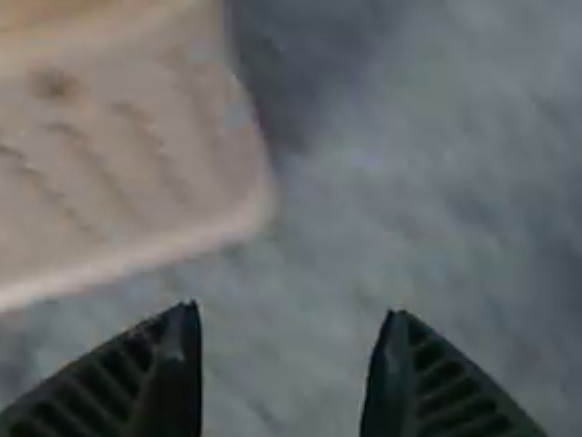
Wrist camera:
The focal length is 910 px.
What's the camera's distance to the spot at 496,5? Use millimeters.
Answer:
About 323mm.
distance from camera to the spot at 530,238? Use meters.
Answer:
About 0.299m.
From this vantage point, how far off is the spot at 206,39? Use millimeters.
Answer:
About 201mm.
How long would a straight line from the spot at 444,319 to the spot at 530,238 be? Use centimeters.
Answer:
About 3.9cm.
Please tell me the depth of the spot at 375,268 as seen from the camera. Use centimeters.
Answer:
About 30.1cm.
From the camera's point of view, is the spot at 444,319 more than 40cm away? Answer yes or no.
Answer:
No.
